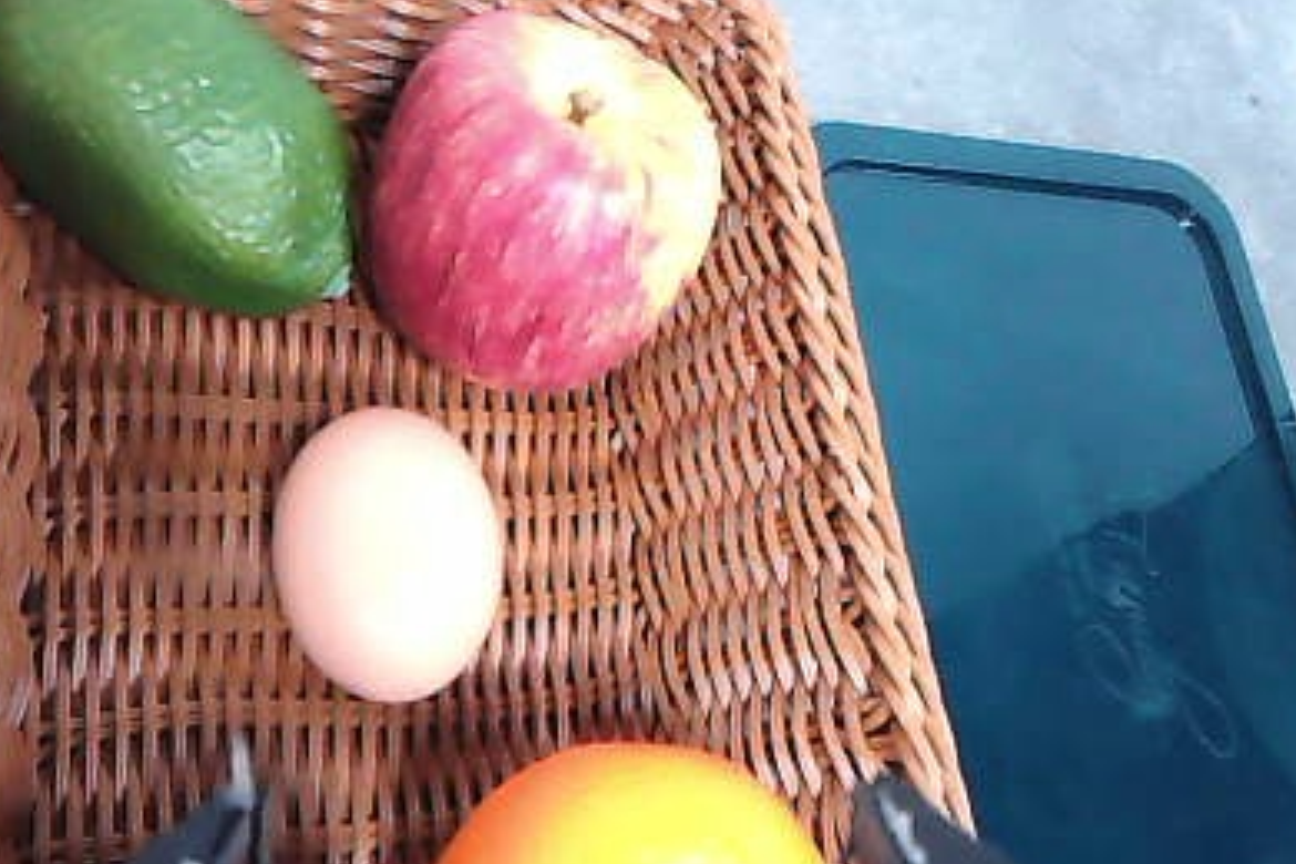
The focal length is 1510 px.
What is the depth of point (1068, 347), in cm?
43.4
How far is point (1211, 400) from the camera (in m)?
0.448
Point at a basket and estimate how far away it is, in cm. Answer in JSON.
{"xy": [44, 633], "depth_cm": 28.7}
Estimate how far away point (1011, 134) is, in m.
0.466
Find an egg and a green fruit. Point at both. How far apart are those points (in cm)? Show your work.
Egg: pixel (383, 533), depth ≈ 28.0 cm
Green fruit: pixel (147, 114), depth ≈ 27.9 cm
Gap across the image ≈ 8.9 cm
Depth gap = 28.0 - 27.9 = 0.1 cm
Distance = √(gap across the image² + depth gap²) = √(8.9² + 0.1²) = 8.9 cm
